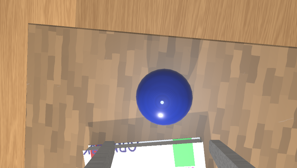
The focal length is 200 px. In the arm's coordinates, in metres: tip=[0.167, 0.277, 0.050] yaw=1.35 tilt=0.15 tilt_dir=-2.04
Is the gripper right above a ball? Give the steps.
Ball: pixel (164, 97)
Where the gripper would land: (166, 115)
Offset right in the image ≈ -0.002 m
Offset up in the image ≈ 0.019 m
Image right, in the arm's axes = (cos(yaw), sin(yaw)) = (cos(1.35), sin(1.35)) = (0.219, 0.976)
Image up, in the arm's axes = (-sin(yaw), cos(yaw)) = (-0.976, 0.219)
Move = offset right * image right + offset up * image up = -0.002 * (0.219, 0.976) + 0.019 * (-0.976, 0.219) = (-0.019, 0.002) m
Goal = tip + move = (0.167, 0.277) + (-0.019, 0.002) = (0.148, 0.279) m
Length of the move = sqrt((-0.019)^2 + 0.002^2) = 0.019 m
Lined up (within 0.02 m)? 0.019 < 0.02, so yes
